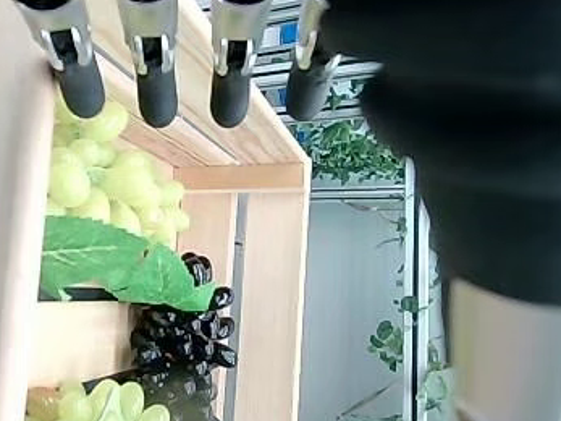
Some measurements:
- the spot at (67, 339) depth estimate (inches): 14.7
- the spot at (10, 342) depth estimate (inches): 5.2
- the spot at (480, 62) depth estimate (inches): 2.3
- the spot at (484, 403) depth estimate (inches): 3.0
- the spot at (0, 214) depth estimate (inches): 5.6
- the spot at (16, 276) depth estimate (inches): 5.4
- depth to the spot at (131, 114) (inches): 14.0
